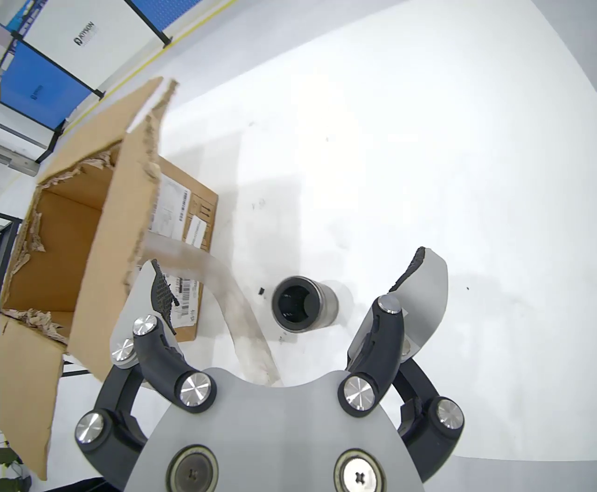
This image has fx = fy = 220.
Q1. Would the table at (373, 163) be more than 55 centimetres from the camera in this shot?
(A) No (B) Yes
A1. A

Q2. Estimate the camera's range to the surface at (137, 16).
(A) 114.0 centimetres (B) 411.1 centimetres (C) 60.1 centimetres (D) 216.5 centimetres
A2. D

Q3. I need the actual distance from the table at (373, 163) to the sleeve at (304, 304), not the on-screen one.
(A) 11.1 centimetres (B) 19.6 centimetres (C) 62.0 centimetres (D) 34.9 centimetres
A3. B

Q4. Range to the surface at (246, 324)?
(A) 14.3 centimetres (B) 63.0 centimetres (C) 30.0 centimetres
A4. C

